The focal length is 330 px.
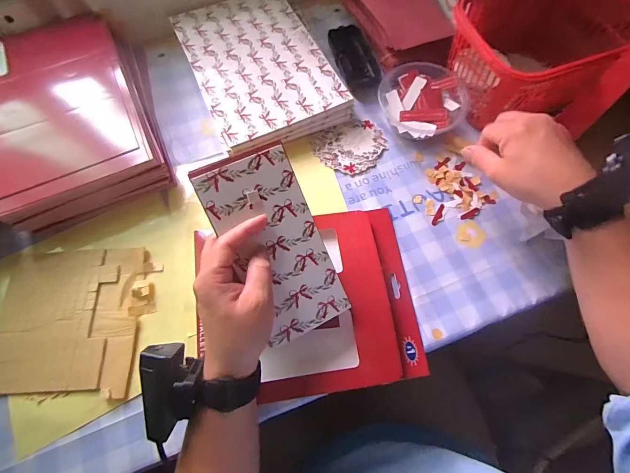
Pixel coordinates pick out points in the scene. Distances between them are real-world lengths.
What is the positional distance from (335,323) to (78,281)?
295mm

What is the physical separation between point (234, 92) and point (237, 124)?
0.053 meters

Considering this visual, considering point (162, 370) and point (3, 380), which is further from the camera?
point (3, 380)

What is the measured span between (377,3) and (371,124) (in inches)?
6.94

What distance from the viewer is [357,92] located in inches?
18.70

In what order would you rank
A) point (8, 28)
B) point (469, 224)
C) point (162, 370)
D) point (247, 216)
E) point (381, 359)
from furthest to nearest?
point (8, 28)
point (469, 224)
point (381, 359)
point (247, 216)
point (162, 370)

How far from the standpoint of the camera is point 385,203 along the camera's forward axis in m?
0.417

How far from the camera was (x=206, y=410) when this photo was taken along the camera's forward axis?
0.265 metres

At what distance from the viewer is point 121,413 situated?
0.329 metres

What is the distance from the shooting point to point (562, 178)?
0.277 m

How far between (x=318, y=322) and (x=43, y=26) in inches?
21.98

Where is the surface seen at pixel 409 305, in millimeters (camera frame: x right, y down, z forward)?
(106, 77, 368)

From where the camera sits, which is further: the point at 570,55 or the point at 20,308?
the point at 570,55

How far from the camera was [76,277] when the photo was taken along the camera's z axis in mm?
376

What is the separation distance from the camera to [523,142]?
29.6 cm

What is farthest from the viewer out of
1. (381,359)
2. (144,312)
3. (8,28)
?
(8,28)

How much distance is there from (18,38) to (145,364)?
1.638 ft

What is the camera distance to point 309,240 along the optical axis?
32.1 centimetres

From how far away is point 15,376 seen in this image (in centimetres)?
33.5

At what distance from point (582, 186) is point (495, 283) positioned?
0.471 feet

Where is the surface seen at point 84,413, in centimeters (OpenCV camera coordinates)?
(-22.9, 17.6, 32.7)

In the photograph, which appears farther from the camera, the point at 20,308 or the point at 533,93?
the point at 533,93

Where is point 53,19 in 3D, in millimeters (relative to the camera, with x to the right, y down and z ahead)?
(-369, -305, 464)
